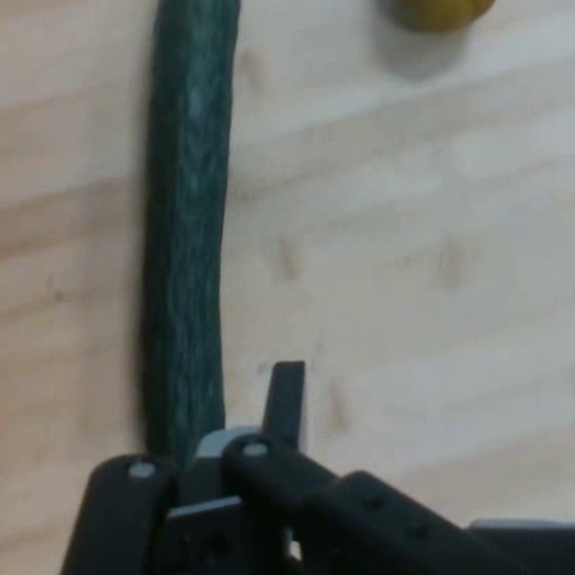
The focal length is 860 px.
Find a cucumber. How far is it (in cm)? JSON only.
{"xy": [196, 27], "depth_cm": 38.5}
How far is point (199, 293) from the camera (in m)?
0.369
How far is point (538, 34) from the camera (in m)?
0.441
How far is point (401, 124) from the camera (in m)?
0.425
